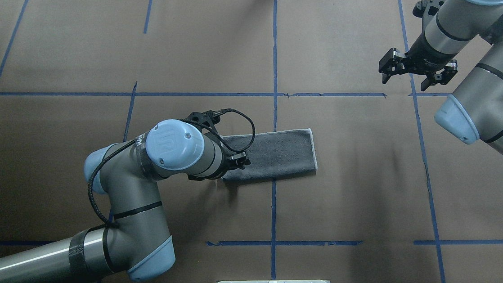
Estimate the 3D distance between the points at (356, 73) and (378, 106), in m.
0.122
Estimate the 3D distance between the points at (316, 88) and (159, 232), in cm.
56.9
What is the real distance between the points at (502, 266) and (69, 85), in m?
1.221
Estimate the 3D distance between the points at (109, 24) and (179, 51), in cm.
25.3
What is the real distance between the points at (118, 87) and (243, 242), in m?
0.558
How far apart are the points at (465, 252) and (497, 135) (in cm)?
41.4
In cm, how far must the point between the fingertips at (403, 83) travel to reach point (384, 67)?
9.5
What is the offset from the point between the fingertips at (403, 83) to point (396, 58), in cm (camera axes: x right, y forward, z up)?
-5.2, -9.6, 3.6
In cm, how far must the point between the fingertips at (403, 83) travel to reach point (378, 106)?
16.0
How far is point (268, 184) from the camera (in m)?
0.805
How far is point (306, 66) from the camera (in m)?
0.932
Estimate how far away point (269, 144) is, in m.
0.834
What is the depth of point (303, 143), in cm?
84.0
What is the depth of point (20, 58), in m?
0.931
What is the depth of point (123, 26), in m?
0.976
